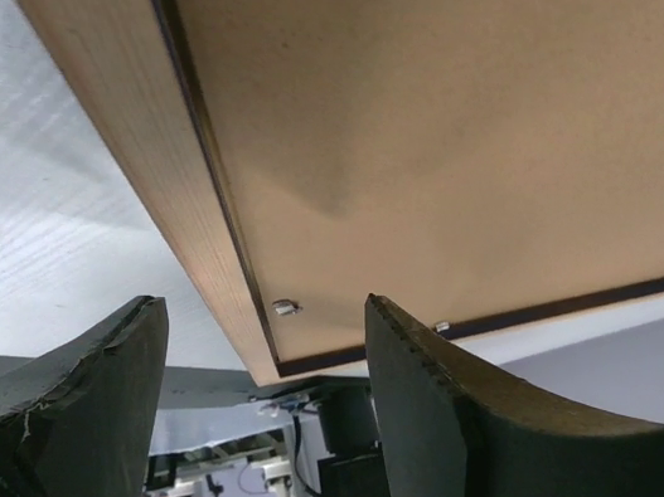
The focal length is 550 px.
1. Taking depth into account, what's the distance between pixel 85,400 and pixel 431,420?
55 mm
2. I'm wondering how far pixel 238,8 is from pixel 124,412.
78 mm
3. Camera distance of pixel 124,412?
103 mm
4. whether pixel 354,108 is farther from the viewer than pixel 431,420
Yes
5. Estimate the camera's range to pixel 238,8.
90 mm
